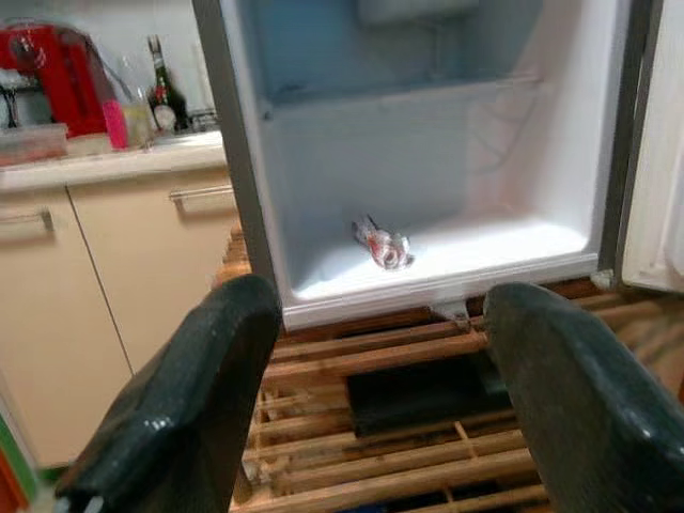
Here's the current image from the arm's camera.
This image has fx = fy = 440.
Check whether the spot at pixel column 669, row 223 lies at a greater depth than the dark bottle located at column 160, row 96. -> No
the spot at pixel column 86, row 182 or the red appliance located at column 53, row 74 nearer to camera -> spot at pixel column 86, row 182
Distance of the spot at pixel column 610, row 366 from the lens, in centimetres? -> 6.4
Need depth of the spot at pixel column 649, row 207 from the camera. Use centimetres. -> 40.8
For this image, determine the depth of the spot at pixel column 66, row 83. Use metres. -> 1.096
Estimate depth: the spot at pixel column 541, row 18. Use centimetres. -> 48.0
